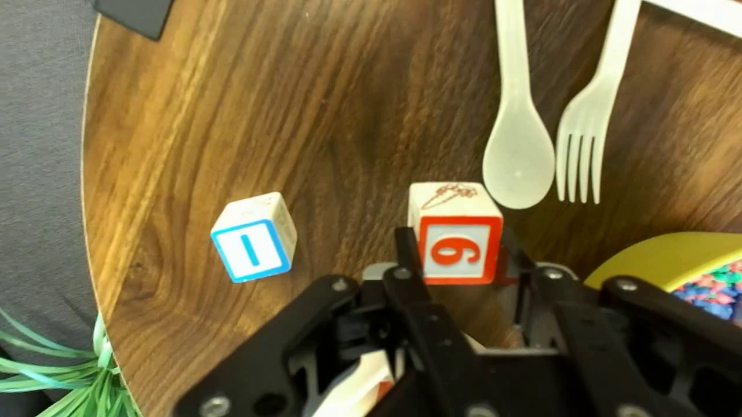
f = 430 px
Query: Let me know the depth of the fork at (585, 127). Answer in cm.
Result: 21.3cm
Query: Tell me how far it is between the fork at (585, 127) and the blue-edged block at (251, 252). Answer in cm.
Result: 17.4cm
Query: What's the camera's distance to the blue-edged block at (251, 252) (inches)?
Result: 7.7in
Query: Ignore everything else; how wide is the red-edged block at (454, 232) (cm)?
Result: 3.2cm
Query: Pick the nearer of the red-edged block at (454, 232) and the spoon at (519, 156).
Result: the red-edged block
